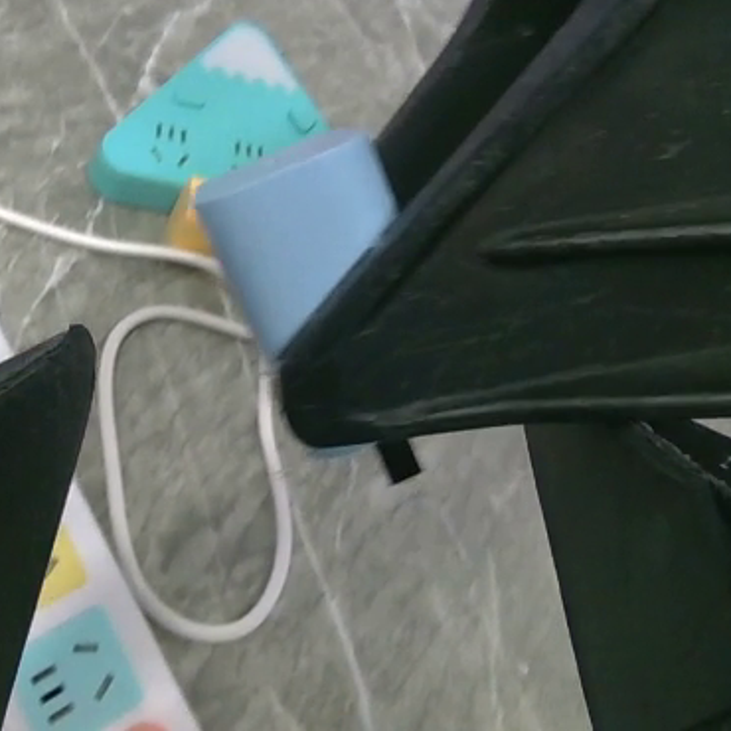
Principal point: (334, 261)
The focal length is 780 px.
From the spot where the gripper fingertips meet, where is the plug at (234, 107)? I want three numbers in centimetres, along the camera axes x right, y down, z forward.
[-4.8, -10.0, 26.6]
